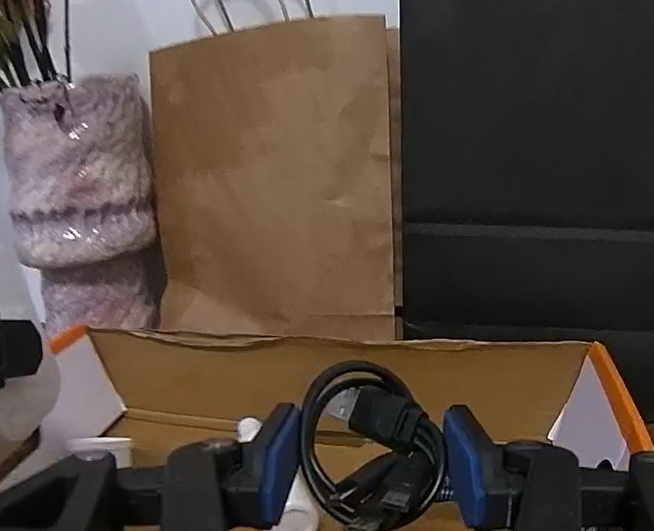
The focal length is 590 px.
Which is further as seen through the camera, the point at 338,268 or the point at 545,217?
the point at 338,268

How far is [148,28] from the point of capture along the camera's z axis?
1.640 ft

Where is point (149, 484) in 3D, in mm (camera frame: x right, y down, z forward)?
(-30, 36, 90)

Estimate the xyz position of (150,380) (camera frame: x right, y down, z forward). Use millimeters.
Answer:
(-121, 77, 383)

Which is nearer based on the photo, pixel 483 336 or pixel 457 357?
pixel 457 357

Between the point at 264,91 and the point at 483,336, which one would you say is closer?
the point at 483,336

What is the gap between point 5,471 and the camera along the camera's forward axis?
0.28m

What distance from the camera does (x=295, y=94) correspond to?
416 millimetres

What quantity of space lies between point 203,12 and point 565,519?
1.666 feet

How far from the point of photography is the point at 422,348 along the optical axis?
33.0cm

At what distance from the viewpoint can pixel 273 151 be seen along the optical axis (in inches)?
16.80

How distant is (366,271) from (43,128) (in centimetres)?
27.5

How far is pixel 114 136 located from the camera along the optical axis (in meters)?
0.44

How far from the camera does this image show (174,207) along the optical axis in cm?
48.2

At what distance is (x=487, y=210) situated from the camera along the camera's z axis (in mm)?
347

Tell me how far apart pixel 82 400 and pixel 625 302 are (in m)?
0.35

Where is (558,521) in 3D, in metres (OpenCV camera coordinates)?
(0.030, 0.034, 0.068)

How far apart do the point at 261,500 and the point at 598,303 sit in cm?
30.5

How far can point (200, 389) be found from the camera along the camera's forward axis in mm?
375

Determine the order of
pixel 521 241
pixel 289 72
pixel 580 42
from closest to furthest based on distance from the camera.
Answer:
pixel 580 42 < pixel 521 241 < pixel 289 72

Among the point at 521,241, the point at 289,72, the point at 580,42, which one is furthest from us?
the point at 289,72

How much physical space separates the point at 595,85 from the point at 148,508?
0.32m

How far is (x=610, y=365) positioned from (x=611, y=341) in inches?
2.93
